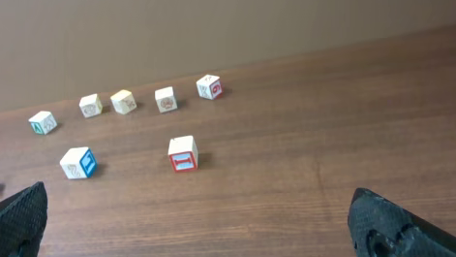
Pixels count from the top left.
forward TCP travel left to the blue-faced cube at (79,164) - 10.1 inches
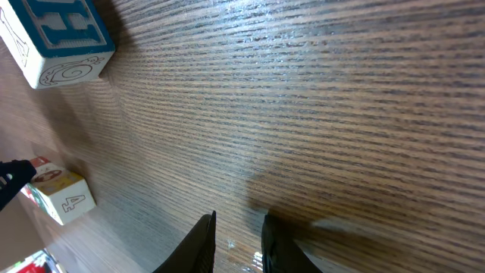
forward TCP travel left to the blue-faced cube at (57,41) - 1.2 inches
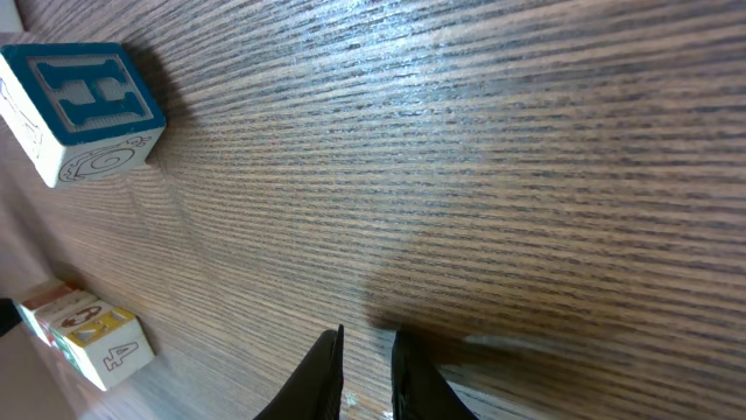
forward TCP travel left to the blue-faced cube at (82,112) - 1.3 inches
